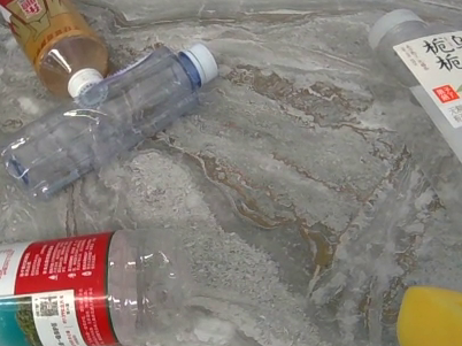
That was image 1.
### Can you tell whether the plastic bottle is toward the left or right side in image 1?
left

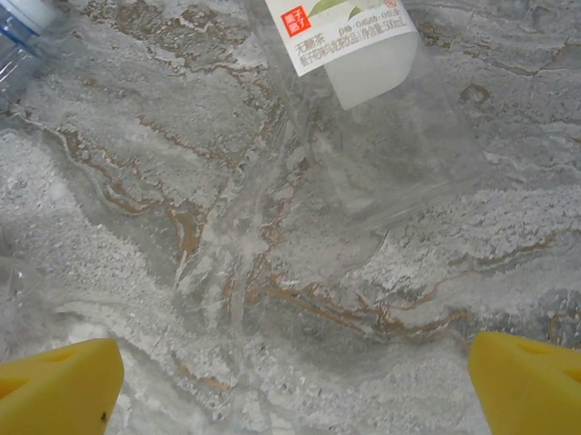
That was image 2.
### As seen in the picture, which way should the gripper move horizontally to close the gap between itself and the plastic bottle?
right

